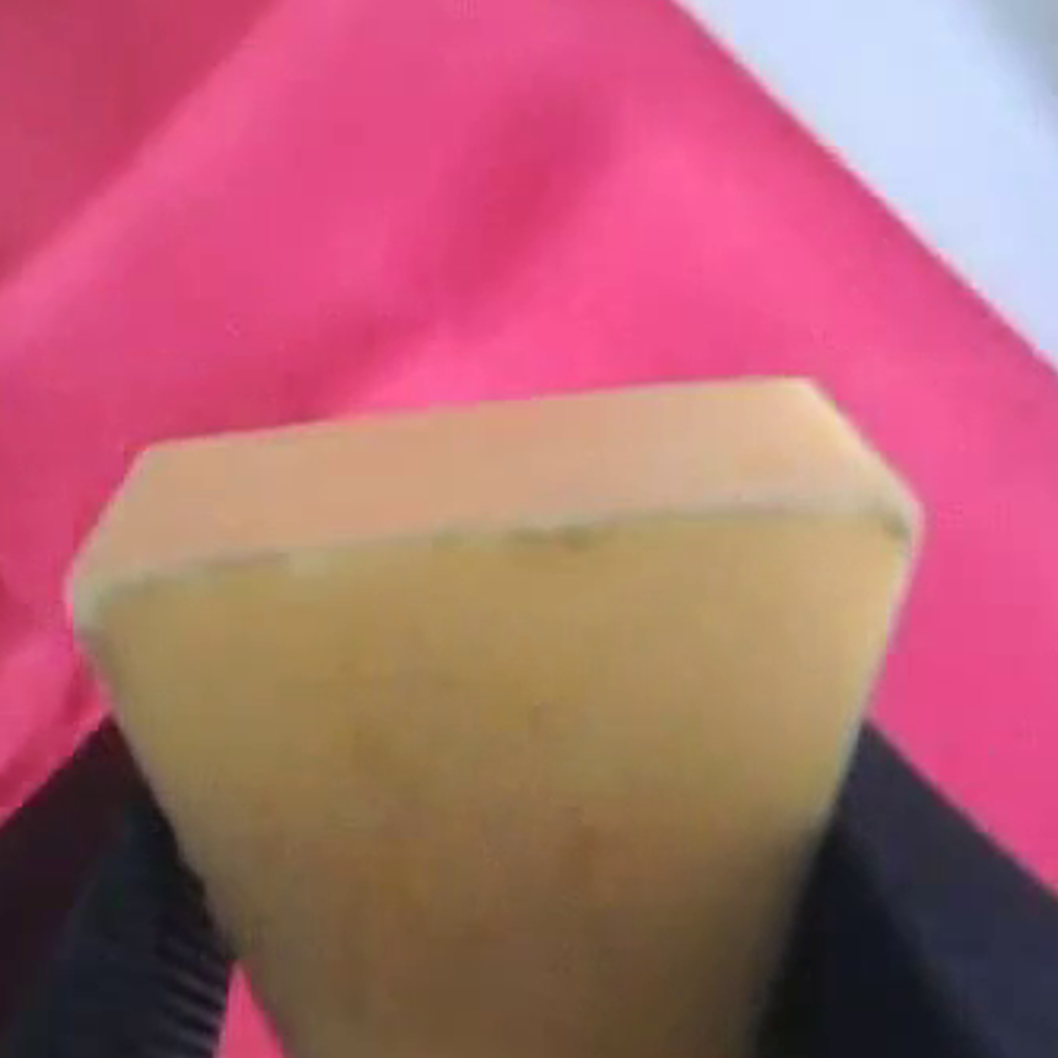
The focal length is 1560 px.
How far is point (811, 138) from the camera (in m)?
0.229
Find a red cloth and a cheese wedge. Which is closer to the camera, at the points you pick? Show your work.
Red cloth: at (122, 33), depth ≈ 23.0 cm
Cheese wedge: at (490, 694), depth ≈ 8.2 cm
Compare the depths: 8.2 < 23.0
Answer: cheese wedge
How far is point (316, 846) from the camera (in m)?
0.086
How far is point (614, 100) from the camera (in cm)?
22.9
